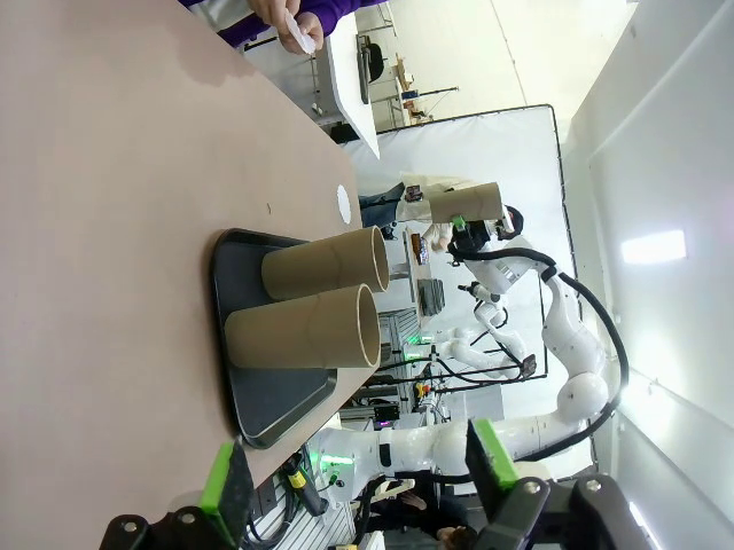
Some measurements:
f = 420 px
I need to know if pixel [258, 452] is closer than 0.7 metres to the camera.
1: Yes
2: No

1

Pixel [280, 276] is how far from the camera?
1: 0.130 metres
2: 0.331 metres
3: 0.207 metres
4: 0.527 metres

4

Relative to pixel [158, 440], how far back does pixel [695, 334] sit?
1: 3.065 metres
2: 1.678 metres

2

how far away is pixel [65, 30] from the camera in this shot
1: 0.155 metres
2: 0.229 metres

2

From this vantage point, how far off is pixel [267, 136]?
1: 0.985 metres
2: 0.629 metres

2

